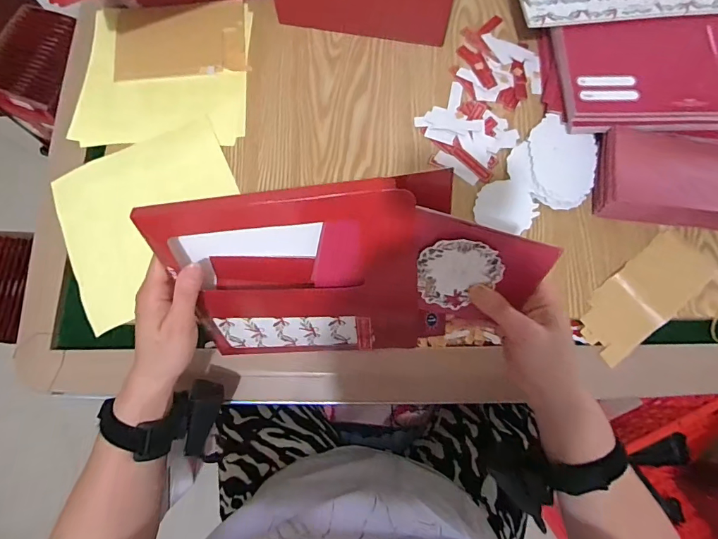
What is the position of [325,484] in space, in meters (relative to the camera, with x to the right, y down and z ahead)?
(-0.039, 0.249, 0.488)

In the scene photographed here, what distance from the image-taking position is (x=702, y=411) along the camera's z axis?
1.976 feet

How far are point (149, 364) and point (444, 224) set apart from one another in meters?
0.253

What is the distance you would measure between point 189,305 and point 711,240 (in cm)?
54.5

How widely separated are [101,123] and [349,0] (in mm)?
343

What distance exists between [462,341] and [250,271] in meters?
0.241

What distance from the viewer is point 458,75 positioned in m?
0.538

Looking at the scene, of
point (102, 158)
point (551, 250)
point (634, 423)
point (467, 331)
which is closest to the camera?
point (551, 250)

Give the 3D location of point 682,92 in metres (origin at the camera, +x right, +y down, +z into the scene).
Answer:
(0.355, -0.194, 0.461)

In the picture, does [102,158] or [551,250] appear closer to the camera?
[551,250]

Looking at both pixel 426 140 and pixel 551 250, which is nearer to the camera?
pixel 551 250

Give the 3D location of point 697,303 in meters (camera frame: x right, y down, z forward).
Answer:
(0.361, 0.036, 0.449)

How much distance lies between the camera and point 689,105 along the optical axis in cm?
45.4

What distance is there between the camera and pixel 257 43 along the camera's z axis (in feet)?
1.818

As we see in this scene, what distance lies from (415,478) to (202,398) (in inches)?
11.34

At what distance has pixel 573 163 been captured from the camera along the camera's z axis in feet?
1.606

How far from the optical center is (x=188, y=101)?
0.527 meters

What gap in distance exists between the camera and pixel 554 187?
18.98 inches

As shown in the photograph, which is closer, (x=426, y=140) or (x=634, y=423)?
(x=426, y=140)

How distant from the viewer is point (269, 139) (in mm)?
518

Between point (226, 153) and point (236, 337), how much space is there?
0.781 feet

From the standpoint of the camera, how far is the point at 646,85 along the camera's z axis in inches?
18.47

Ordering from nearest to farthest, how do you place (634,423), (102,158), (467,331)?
(467,331) → (102,158) → (634,423)
